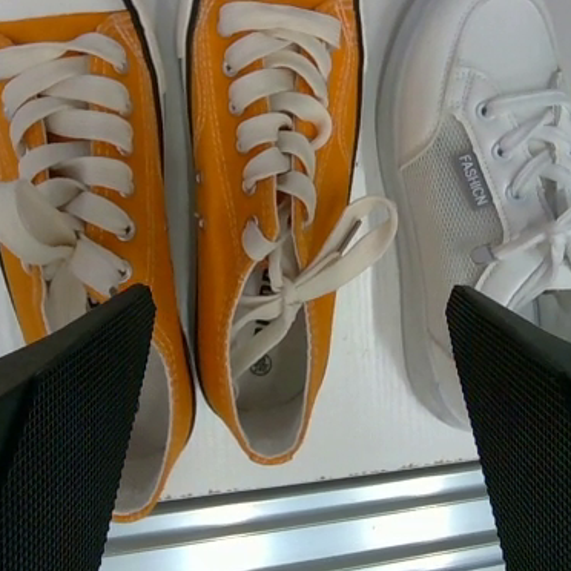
fingertips to the white shoe at (481, 168) along approach axis (metres)	0.113
lateral move to align with the white shoe at (481, 168) (metres; positive means right)	+0.080
